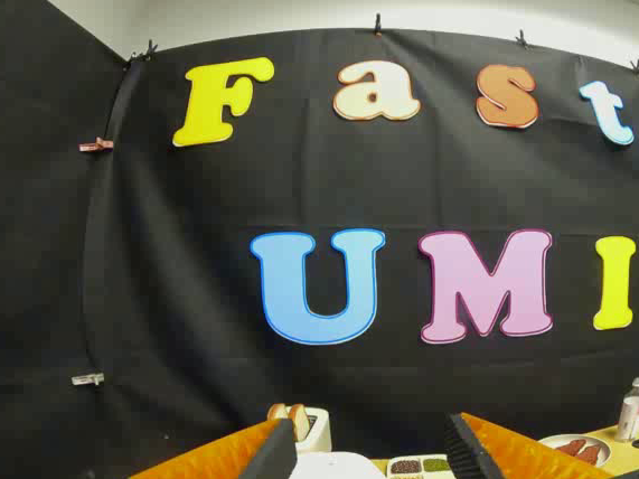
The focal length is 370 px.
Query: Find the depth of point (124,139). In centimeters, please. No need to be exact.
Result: Estimated at 99 centimeters.
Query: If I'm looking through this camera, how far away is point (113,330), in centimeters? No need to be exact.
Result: Depth: 87 centimeters.
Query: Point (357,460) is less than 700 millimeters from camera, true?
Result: Yes.
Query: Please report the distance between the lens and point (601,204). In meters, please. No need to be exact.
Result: 0.78 meters, roughly.
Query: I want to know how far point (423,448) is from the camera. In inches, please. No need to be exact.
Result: I'd estimate 30 inches.
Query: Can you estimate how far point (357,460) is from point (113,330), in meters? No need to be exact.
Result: Approximately 0.76 meters.
